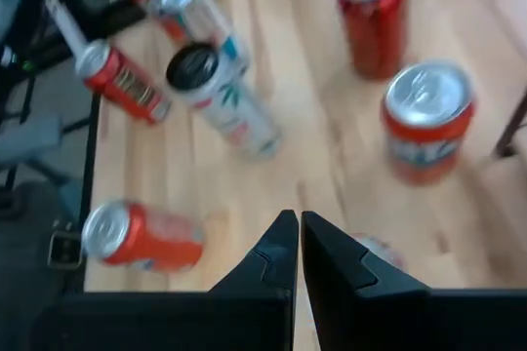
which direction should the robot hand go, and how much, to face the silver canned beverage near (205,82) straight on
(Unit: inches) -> 2.7 in left, 1.3 in up
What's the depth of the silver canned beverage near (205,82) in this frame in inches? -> around 10.4 in
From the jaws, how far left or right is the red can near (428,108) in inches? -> 3.7 in right
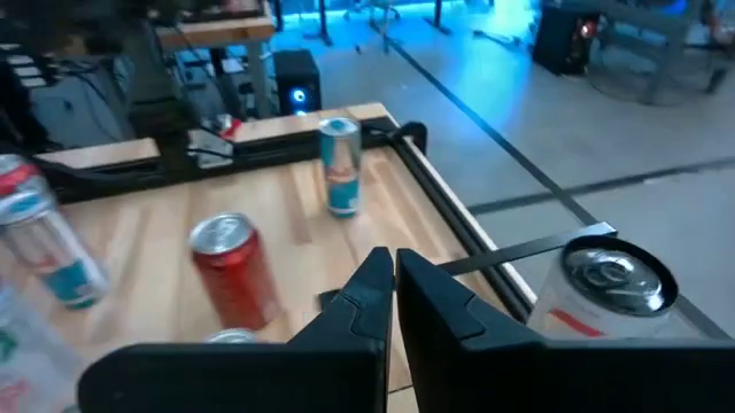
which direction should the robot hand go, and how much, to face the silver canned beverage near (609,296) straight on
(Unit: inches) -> 4.2 in right, 2.0 in down
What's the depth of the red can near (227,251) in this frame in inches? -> around 12.8 in
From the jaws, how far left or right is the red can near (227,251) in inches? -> 5.2 in left
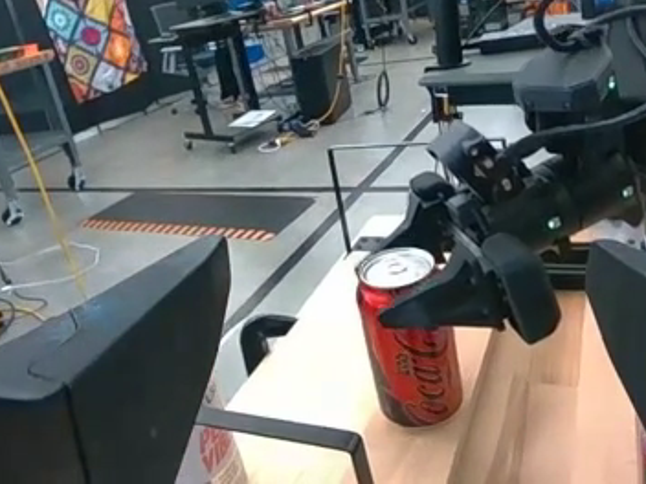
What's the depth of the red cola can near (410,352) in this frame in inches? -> around 16.6 in
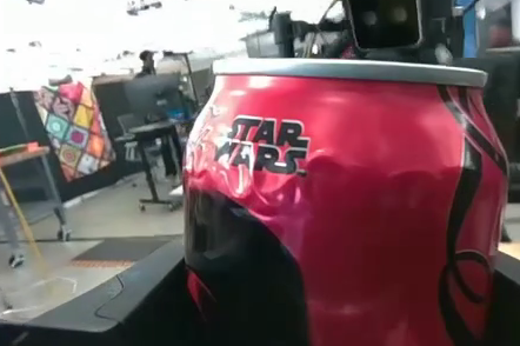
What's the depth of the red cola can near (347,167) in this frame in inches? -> around 2.5 in
